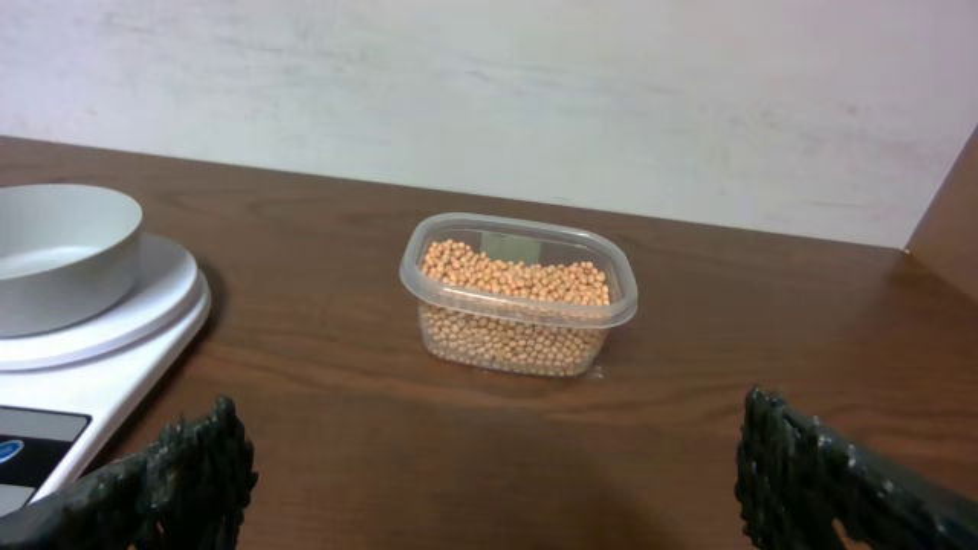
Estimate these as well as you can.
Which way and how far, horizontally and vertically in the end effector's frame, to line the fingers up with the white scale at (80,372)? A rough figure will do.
left: 23 cm; down: 9 cm
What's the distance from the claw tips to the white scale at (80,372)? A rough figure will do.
approximately 29 cm
